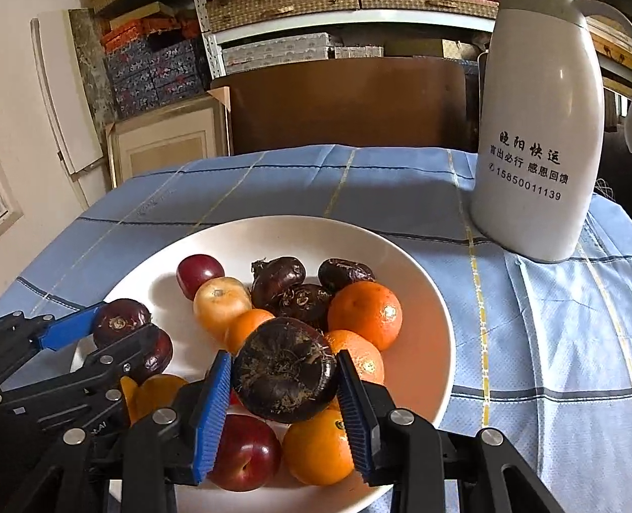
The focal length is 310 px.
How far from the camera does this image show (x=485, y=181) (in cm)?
27.8

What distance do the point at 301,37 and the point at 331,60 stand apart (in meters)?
0.150

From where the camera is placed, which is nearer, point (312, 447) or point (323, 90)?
point (312, 447)

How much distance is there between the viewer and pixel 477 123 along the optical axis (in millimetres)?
880

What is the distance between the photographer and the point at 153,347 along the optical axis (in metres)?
0.164

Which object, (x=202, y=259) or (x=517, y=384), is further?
(x=202, y=259)

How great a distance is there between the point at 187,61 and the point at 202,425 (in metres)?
1.373

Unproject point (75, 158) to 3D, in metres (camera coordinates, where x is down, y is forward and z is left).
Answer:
(-0.469, 1.031, 1.048)

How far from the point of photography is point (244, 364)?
0.108m

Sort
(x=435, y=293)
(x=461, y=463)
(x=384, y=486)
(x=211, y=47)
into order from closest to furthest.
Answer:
(x=461, y=463) → (x=384, y=486) → (x=435, y=293) → (x=211, y=47)

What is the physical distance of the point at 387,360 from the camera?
0.605ft

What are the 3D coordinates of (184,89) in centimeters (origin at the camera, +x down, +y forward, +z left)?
(-72.1, 109.7, 53.1)

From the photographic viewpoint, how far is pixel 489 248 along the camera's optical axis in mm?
272

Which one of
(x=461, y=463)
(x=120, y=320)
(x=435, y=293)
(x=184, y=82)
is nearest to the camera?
(x=461, y=463)

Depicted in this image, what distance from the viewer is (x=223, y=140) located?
3.430 feet

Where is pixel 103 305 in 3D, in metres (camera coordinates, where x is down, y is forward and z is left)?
(0.030, 0.167, 0.139)

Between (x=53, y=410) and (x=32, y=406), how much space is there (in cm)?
1.0

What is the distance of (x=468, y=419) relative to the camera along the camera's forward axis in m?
0.152

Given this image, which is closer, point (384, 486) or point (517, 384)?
point (384, 486)

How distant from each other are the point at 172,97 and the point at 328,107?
2.284ft

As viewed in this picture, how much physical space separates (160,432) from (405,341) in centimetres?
15.7

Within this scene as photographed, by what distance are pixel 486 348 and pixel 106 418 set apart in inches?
8.89

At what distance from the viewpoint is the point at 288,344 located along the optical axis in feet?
0.368
